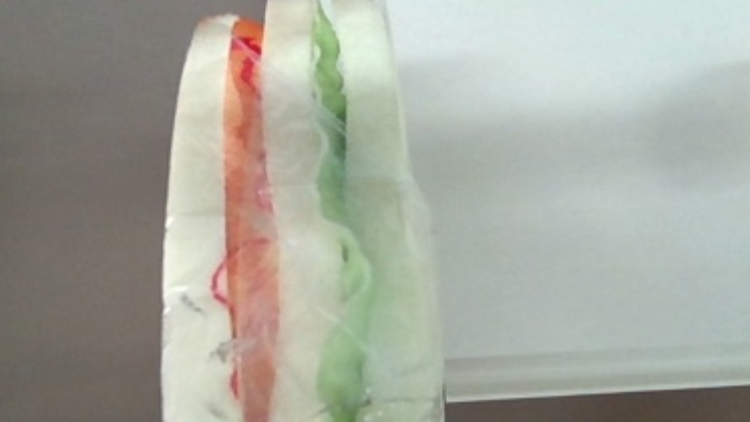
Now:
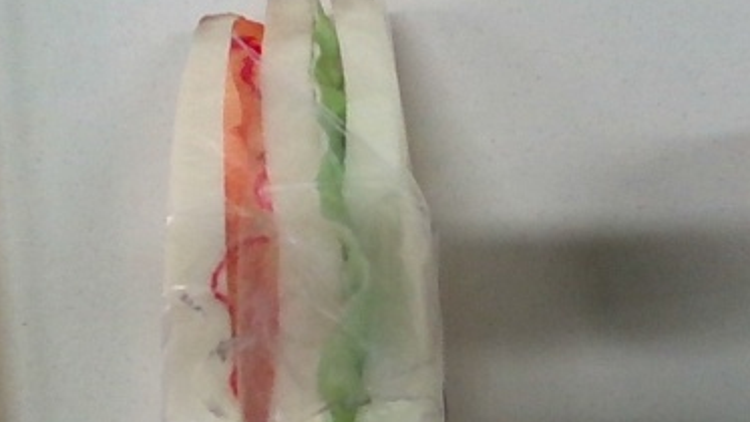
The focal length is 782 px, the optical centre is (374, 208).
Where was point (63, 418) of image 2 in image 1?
hidden
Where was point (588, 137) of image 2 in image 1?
[660, 66]
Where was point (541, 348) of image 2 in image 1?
[628, 191]
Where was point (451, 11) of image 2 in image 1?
out of view
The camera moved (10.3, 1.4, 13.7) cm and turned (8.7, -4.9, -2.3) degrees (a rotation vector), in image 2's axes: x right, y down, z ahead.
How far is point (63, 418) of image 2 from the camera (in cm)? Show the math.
Match in image 1: hidden, so can't triangulate
Depth ≈ 22.7 cm
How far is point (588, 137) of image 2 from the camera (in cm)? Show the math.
Match in image 1: (660, 66)
Lens distortion: small
With the camera's turn undone = (660, 66) rotated by (-8.7, 4.9, 2.3) degrees = (737, 197)
Disparity in x = 737 - 588 = 149 px
Pixels from centre = 737 - 374 = 363 px
Depth = (focal length × move right - pixels from centre × move ahead) / disparity = (782 × 10.3 - 363 × 13.7) / 149 = (8054.6 - 4973.1) / 149 = 3081.5 / 149 = 20.7 cm
